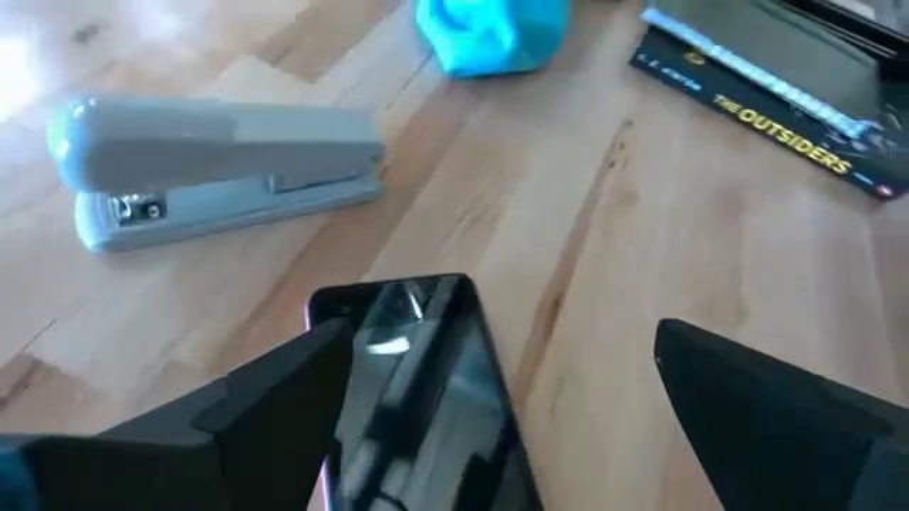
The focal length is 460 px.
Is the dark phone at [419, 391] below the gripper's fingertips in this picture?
Yes.
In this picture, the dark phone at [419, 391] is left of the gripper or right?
The answer is left.
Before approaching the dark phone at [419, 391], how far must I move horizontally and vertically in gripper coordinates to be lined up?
Move 2.5 centimetres left and 5.3 centimetres down.
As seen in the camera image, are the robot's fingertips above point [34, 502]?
Yes.
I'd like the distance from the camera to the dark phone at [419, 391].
About 17.7 centimetres.
